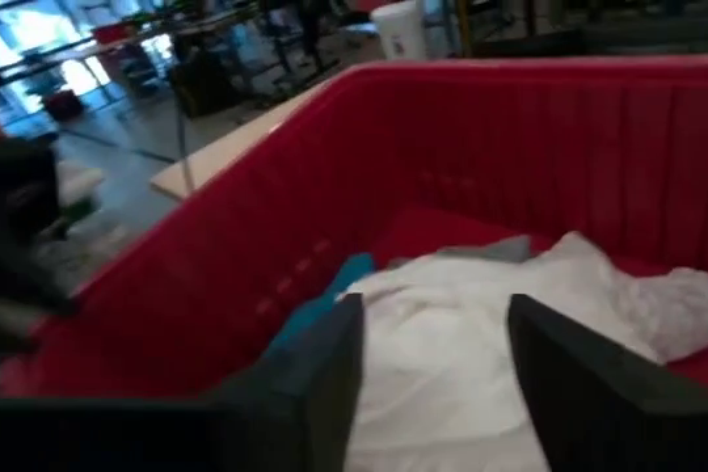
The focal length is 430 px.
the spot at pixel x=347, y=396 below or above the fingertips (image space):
below
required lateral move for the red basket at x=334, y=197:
left
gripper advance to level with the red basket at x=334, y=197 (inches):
16.0
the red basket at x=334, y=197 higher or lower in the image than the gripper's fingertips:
higher
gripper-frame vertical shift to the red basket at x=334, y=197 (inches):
3.2 down
